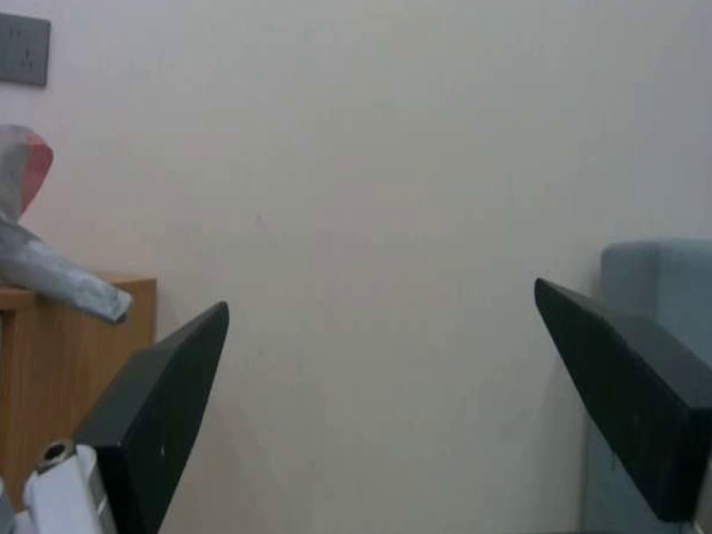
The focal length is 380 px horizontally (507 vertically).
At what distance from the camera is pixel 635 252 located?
2.207 ft

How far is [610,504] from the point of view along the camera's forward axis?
0.68m

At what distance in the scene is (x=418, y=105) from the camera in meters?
0.73

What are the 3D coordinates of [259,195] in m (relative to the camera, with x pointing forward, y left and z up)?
(0.704, 0.179, 0.100)

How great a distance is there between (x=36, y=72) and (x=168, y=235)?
314 millimetres

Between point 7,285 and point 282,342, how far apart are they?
403 mm

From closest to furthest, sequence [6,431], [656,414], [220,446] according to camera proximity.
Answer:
[656,414], [6,431], [220,446]

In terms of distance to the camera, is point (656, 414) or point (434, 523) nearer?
point (656, 414)

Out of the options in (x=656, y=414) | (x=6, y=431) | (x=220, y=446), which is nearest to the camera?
(x=656, y=414)

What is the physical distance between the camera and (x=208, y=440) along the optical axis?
0.70 metres

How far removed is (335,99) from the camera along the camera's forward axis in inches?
28.20

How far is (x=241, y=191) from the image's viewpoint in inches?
27.61

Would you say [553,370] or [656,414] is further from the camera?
[553,370]

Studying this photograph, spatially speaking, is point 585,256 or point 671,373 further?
point 585,256

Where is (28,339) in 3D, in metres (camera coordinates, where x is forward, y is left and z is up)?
(0.386, 0.338, -0.056)

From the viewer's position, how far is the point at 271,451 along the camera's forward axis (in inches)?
27.87

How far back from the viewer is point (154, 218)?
68.7 centimetres

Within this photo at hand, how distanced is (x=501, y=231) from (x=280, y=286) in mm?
435

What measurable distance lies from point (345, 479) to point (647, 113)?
2.687ft

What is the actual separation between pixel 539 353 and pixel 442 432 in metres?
0.23

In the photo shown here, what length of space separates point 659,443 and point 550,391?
77.3 cm

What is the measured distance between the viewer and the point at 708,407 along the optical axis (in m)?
0.07

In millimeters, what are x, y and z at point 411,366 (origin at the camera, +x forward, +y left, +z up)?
(733, -106, -143)
